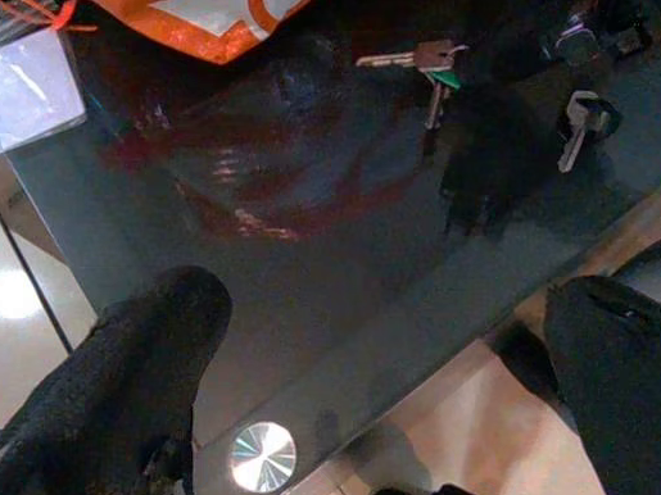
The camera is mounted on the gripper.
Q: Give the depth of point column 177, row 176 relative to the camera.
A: It's roughly 30.2 cm from the lens.
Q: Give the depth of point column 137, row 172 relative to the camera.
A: It's roughly 30.6 cm from the lens.
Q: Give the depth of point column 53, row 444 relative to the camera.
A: It's roughly 5.7 cm from the lens.
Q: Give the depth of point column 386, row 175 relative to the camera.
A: It's roughly 28.5 cm from the lens.
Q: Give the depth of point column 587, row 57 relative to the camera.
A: It's roughly 19.6 cm from the lens.
